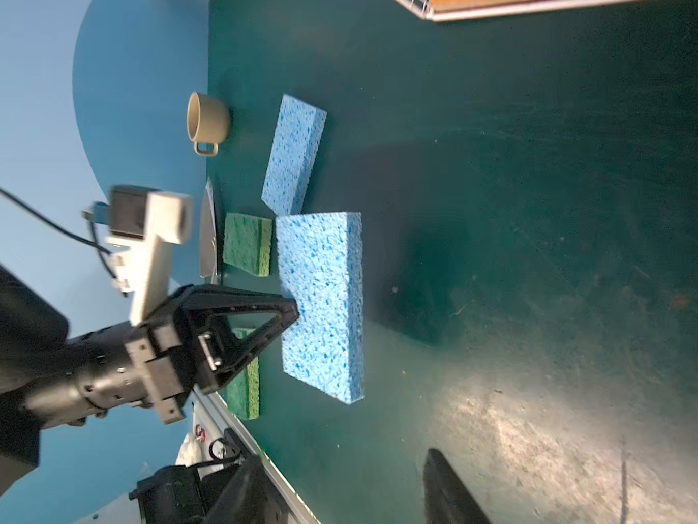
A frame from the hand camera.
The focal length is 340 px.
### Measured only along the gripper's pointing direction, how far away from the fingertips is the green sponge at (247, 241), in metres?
0.376 metres.

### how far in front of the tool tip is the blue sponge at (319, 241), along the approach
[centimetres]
15.7 centimetres.

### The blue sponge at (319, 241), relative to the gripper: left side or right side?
Left.

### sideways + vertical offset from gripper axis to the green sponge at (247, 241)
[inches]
Left by 4.8 inches; down by 2.9 inches.

